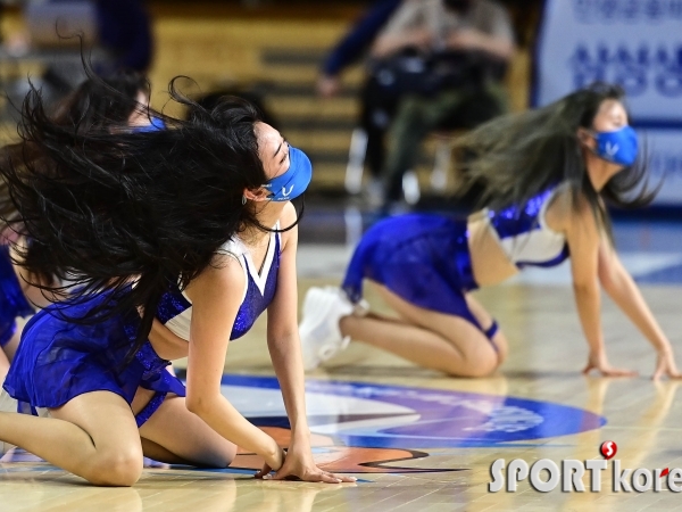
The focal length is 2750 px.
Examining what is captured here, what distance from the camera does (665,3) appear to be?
19.7 metres

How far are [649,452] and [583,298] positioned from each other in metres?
2.46

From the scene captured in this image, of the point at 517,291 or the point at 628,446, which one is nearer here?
the point at 628,446

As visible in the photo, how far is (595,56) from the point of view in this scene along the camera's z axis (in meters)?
19.8

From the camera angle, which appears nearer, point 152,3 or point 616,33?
point 616,33

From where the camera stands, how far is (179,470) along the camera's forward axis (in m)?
6.82

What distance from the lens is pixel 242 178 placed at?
6.23 metres

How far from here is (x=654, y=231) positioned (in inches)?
770

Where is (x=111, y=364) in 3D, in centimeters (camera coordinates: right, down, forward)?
(-55, 26, 658)

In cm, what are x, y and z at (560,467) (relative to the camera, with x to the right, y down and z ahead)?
(53, 51, 662)

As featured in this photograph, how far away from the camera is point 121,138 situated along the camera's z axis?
6.44 metres

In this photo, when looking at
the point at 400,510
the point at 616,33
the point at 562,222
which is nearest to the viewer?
the point at 400,510

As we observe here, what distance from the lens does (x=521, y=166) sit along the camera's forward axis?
9.62 meters

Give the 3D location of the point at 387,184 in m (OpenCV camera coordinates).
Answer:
(0.36, -0.55, 21.31)

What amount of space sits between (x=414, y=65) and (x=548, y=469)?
13316 mm

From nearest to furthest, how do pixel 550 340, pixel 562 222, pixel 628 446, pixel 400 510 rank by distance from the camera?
pixel 400 510 → pixel 628 446 → pixel 562 222 → pixel 550 340

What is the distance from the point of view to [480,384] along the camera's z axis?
9464 mm

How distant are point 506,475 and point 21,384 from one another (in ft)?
3.95

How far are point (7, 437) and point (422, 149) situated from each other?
1741cm

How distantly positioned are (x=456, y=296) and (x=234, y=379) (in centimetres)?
105

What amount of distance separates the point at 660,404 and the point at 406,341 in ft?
5.44

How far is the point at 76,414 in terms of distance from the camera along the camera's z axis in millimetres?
6352

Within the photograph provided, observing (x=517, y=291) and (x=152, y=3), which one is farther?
(x=152, y=3)
